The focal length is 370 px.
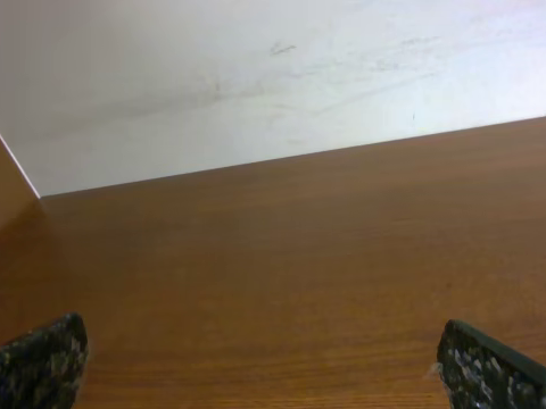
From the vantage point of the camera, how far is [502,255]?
33.4 centimetres

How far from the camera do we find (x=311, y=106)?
580 mm

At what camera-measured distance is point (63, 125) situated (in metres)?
0.638

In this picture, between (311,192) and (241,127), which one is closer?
(311,192)

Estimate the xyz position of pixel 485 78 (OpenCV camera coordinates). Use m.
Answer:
(0.308, -0.183, 0.535)

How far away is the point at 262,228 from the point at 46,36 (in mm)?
456

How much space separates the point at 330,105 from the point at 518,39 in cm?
26.7

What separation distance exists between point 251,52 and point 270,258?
31.9 cm

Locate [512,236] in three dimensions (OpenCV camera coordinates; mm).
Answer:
(228, 31, 351)

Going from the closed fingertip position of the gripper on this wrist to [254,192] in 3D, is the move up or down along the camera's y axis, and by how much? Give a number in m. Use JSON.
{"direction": "up", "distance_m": 0.051}

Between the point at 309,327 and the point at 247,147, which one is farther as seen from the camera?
the point at 247,147

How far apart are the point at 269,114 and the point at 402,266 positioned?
1.123 ft

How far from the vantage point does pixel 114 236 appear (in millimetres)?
518

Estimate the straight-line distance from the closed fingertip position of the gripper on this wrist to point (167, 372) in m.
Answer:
0.247

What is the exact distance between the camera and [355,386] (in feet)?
0.846

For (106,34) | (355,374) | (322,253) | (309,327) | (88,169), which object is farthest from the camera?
(88,169)

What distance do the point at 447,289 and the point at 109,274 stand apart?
369 mm

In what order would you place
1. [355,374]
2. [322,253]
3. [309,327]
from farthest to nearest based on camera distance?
[322,253] > [309,327] > [355,374]

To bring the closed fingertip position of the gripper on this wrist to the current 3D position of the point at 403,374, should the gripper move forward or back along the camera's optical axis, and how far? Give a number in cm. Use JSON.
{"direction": "forward", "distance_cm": 16.3}

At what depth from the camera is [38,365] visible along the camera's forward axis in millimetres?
74

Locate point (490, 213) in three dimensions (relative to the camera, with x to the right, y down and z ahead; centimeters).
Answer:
(23.0, 0.9, 38.9)

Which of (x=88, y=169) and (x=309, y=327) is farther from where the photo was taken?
(x=88, y=169)

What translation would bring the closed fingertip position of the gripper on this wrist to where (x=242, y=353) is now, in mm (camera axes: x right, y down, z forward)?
(-23, 89, 206)

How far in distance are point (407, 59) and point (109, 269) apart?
0.496 metres

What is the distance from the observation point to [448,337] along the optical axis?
9.3 centimetres

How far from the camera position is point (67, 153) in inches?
26.21

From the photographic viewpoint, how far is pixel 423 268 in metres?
0.341
